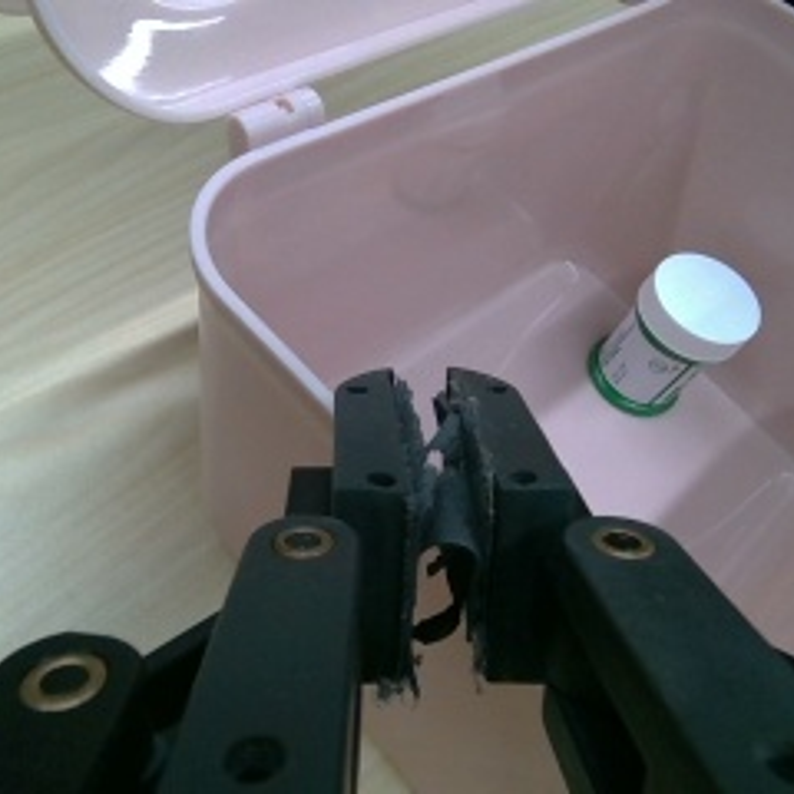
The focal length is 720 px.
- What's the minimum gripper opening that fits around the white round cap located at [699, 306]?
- ~3.7 cm
